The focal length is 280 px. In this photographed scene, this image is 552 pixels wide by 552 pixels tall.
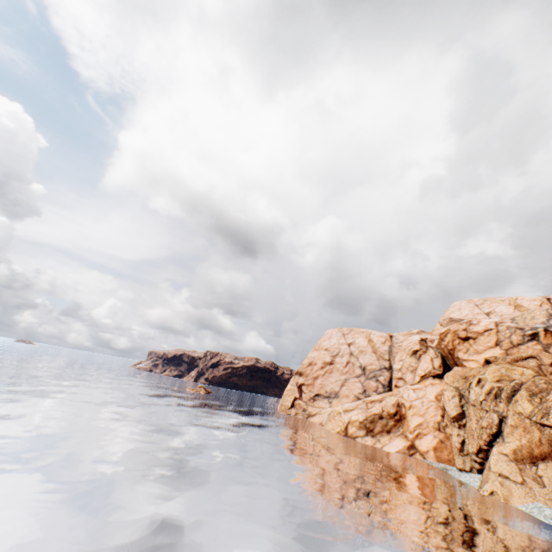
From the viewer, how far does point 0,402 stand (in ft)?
103

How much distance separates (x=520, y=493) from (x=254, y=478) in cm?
2761

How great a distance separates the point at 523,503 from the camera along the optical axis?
27062 mm

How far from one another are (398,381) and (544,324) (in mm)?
28347

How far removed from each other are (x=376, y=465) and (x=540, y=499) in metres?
15.1

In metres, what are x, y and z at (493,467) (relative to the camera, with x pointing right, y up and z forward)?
(24.07, -21.11, 30.50)

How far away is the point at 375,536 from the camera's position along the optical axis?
16.3 m

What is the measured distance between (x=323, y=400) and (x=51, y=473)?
68784 mm

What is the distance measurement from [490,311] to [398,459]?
58015 millimetres

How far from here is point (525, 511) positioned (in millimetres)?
26094

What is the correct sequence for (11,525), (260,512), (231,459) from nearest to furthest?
1. (11,525)
2. (260,512)
3. (231,459)

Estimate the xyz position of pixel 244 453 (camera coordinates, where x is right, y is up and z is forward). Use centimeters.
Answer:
(-327, -1839, 2864)

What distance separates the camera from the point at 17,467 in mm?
16906

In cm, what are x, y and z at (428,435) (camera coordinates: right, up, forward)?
(2482, -2595, 4500)

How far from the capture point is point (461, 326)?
187 feet

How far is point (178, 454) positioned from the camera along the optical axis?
24.7 meters

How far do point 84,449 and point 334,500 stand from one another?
19.6 m

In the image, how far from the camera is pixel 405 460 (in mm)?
39438

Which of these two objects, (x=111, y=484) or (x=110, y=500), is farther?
(x=111, y=484)

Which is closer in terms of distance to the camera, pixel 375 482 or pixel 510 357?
pixel 375 482

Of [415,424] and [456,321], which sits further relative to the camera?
[456,321]

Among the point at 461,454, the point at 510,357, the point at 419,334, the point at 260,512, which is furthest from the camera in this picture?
the point at 419,334

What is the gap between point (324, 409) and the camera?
67.4 metres
